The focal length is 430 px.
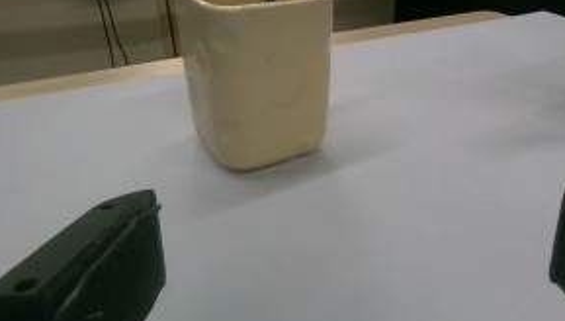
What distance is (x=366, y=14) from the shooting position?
1837mm

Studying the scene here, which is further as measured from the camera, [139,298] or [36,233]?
[36,233]

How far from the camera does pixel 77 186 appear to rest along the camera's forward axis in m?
0.281

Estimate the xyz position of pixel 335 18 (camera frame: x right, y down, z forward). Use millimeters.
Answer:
(223, -588, 1776)

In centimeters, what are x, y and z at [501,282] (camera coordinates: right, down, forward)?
(11.2, 6.2, 20.5)

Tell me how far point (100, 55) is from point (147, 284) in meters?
1.464

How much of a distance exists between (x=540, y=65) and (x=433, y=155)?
25.4 centimetres

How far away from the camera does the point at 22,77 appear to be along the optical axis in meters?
1.323

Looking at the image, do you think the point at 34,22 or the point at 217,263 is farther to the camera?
the point at 34,22

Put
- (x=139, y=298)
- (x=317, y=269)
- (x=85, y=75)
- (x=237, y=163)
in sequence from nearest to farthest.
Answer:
1. (x=139, y=298)
2. (x=317, y=269)
3. (x=237, y=163)
4. (x=85, y=75)

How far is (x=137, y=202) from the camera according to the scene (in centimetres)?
8.1

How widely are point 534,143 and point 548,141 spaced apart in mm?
13

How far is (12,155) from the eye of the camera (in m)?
0.313

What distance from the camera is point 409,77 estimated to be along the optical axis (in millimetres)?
425

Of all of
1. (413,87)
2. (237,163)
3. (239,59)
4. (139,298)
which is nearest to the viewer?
(139,298)

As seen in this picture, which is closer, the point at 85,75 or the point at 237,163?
the point at 237,163

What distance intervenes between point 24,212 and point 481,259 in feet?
0.864

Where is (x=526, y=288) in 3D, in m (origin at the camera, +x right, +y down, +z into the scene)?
(0.123, 0.065, 0.202)

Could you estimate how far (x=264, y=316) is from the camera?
19.4 cm

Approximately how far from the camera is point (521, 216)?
0.811 ft

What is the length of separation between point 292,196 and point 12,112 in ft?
0.842

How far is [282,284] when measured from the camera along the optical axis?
8.23 inches

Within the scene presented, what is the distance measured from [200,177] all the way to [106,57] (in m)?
1.271
